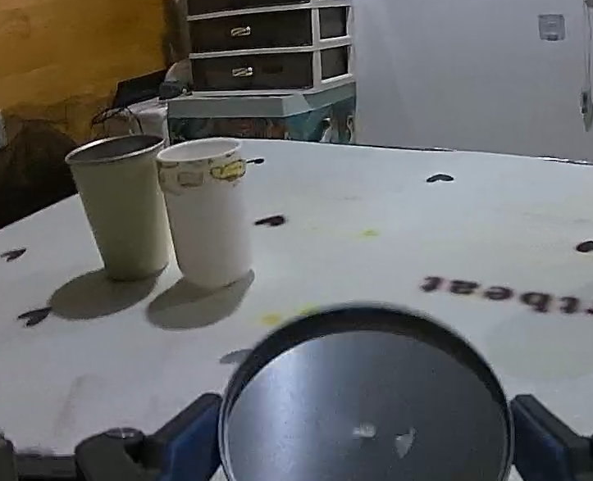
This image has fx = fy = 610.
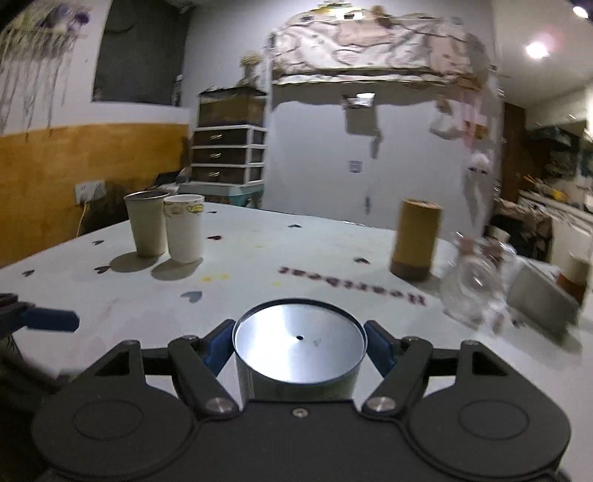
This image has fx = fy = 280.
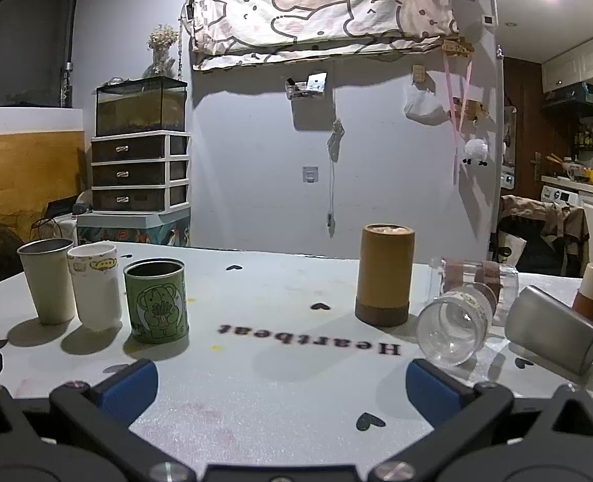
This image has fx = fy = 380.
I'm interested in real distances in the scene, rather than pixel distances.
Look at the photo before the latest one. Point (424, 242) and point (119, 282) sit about 45.6 cm from each other.
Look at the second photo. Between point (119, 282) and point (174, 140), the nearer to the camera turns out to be point (119, 282).
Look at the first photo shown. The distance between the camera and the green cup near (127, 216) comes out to 46.2 cm.
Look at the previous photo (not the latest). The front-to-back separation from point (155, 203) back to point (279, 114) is 87.0 cm.
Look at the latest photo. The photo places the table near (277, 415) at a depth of 29.9 cm.
